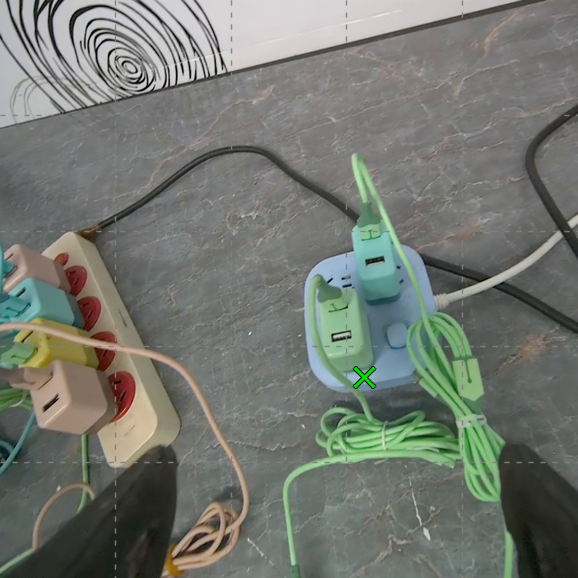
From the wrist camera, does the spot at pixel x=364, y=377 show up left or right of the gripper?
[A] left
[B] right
[B] right
